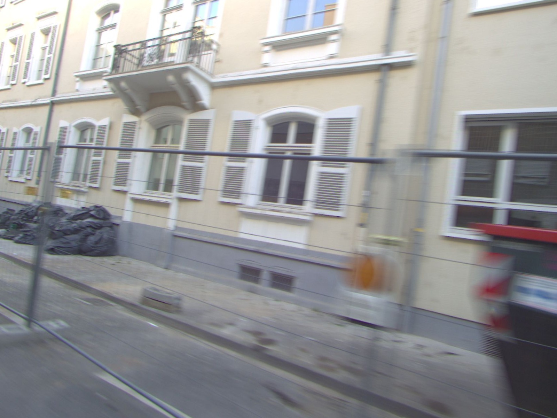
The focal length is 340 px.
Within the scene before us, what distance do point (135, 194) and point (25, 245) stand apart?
342cm

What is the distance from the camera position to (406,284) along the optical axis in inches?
241

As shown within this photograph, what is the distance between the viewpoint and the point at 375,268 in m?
6.29

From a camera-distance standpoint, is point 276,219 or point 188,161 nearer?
point 276,219

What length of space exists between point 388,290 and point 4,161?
16529mm

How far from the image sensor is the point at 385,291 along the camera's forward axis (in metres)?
6.21

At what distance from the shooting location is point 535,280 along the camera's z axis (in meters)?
2.41

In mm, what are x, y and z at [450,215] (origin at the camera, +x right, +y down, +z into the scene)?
(3012, 106, 6009)

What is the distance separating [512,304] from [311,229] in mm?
4759

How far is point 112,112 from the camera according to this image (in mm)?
11126

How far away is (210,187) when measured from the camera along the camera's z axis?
28.4ft

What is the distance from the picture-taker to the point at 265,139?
820cm

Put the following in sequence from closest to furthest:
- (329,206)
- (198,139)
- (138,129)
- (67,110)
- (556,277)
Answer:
(556,277) → (329,206) → (198,139) → (138,129) → (67,110)

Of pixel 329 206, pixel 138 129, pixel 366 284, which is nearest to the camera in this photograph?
pixel 366 284

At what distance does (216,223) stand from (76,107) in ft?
25.6

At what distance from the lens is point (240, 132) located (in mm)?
8310

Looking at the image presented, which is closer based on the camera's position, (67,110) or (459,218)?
(459,218)

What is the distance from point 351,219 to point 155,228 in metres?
5.53

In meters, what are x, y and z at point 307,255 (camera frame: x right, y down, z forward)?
(0.61, 0.92, 7.04)

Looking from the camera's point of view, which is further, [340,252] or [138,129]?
[138,129]

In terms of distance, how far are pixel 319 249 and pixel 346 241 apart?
0.58m

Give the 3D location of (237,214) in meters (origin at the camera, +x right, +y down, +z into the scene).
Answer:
(-0.98, 0.12, 8.12)

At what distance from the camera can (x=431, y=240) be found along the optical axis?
6.08 meters
